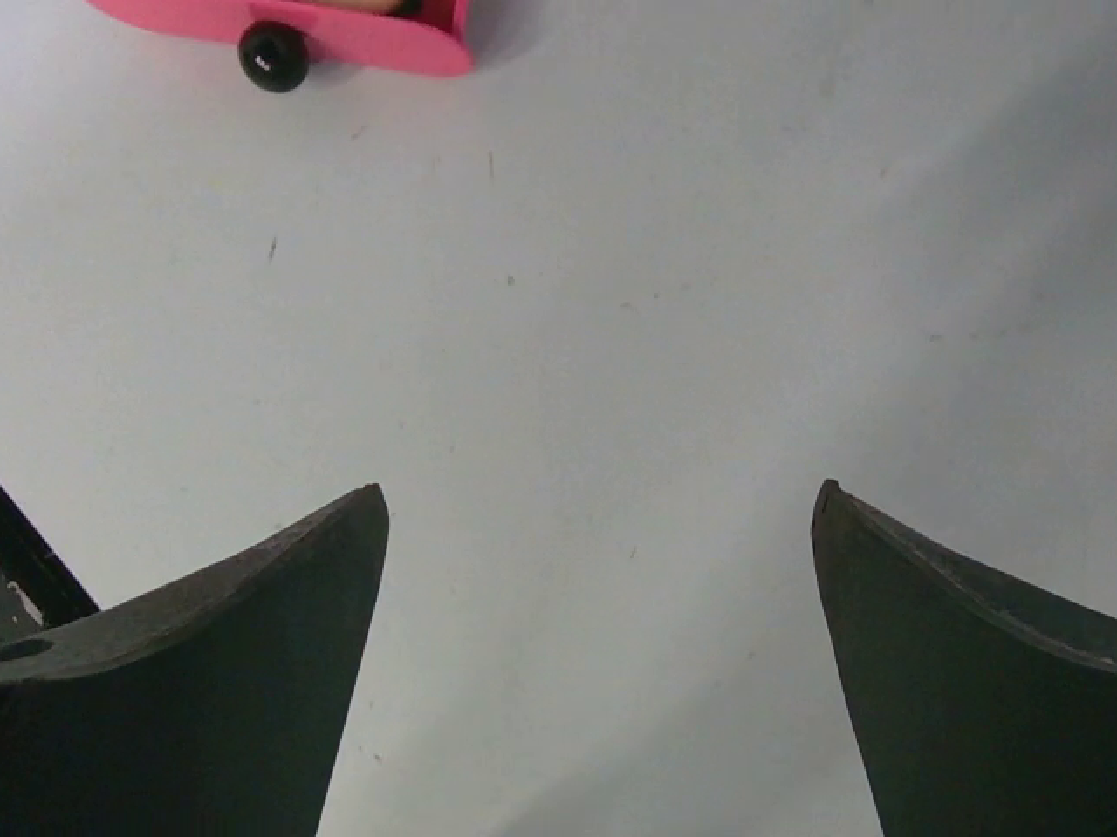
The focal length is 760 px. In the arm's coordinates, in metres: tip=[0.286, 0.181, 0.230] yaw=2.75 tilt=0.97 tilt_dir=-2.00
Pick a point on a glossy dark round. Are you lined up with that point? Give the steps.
Glossy dark round: at (273, 44)
Where the gripper would land, going straight down: (577, 488)
Gap right in the image ≈ -0.137 m
Gap up in the image ≈ 0.199 m
Image right, in the arm's axes = (cos(yaw), sin(yaw)) = (cos(2.75), sin(2.75)) = (-0.924, 0.382)
Image up, in the arm's axes = (-sin(yaw), cos(yaw)) = (-0.382, -0.924)
Move = gap right × image right + gap up × image up = -0.137 × (-0.924, 0.382) + 0.199 × (-0.382, -0.924) = (0.051, -0.236) m
Goal = tip + move = (0.286, 0.181) + (0.051, -0.236) = (0.337, -0.055) m
Distance to move = √(0.051² + (-0.236)²) = 0.241 m
Lined up (within 0.02 m)? 0.241 ≥ 0.02, so no
